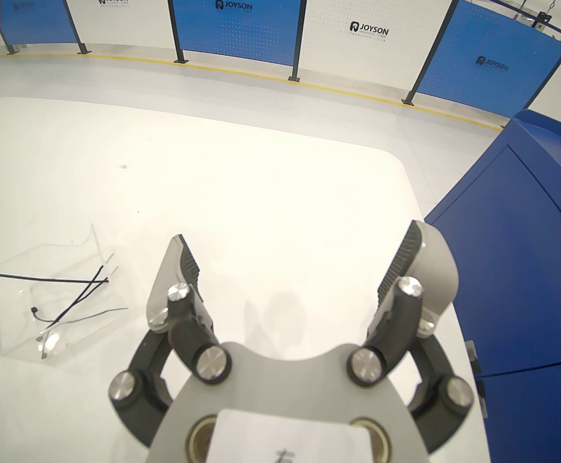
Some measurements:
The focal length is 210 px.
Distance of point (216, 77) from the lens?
95.6in.
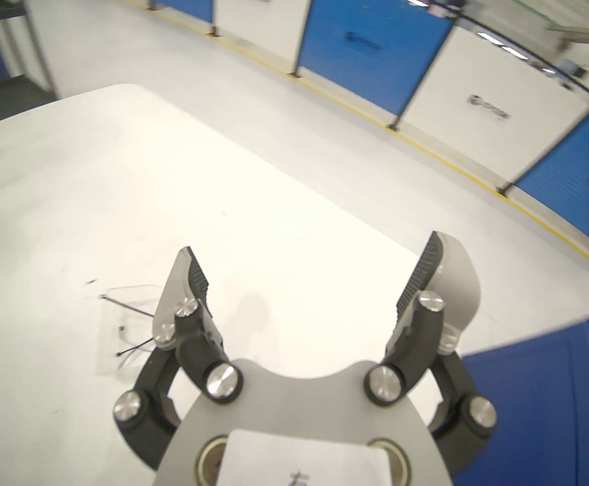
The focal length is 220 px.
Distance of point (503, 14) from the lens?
66.8in.
